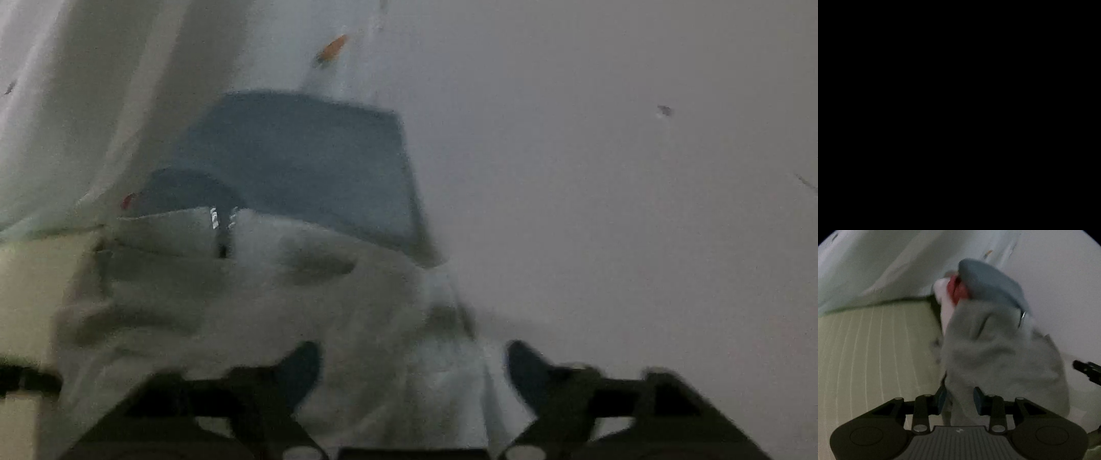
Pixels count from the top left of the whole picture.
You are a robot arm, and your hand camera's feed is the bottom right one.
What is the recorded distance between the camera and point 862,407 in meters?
0.191

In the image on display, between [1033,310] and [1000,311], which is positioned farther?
[1033,310]

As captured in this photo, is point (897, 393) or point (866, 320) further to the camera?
point (866, 320)

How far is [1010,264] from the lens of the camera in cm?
39.2

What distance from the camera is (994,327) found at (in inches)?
8.73

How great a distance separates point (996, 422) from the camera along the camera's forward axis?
6.5 cm

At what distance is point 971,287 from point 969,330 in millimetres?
107

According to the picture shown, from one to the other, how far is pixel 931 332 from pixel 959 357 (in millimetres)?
209

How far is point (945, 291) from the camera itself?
1.161 feet

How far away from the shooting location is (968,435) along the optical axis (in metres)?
0.056

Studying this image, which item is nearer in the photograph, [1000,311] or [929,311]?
[1000,311]

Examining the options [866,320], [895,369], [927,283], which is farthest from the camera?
[927,283]

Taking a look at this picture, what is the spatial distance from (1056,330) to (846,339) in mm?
605

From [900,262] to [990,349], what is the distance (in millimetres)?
395

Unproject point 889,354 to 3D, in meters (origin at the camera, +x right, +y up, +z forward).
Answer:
(-0.170, 0.010, 0.288)

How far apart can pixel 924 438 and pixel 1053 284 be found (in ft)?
1.506

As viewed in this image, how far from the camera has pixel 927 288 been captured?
451mm

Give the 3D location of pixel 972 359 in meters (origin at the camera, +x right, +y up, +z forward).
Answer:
(0.020, -0.002, 0.202)

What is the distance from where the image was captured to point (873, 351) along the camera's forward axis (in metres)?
0.277

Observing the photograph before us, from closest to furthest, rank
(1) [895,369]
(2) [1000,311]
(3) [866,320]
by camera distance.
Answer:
1. (2) [1000,311]
2. (1) [895,369]
3. (3) [866,320]

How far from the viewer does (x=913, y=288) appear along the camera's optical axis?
1.383ft

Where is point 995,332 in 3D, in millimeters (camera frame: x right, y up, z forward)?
(64, 45, 221)

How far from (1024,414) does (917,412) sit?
0.067m
